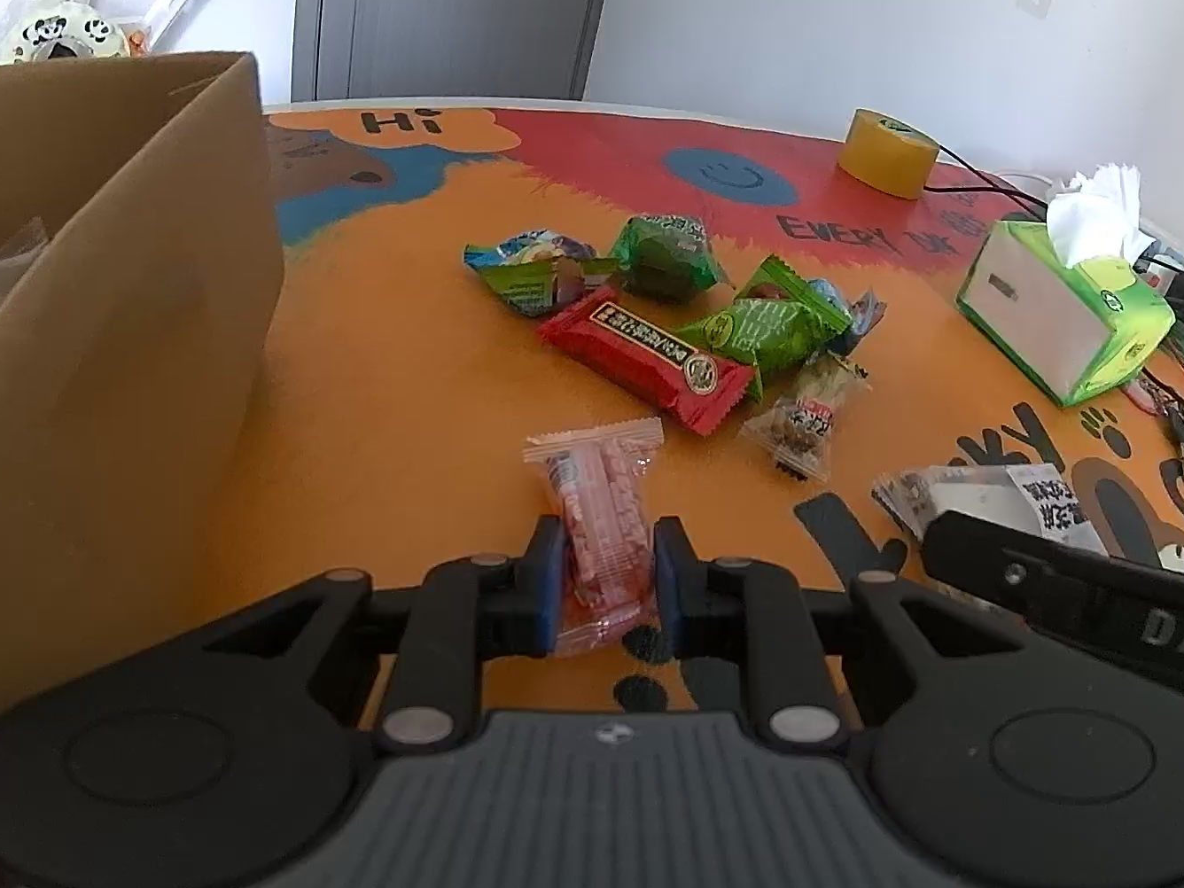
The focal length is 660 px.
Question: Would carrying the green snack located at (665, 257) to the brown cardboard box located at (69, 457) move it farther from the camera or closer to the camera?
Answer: Closer.

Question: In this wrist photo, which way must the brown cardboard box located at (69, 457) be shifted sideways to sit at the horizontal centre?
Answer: Right.

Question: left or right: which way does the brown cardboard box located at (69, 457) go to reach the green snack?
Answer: Right.

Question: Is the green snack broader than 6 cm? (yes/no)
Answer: No.

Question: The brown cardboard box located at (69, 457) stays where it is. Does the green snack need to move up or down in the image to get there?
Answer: Down.

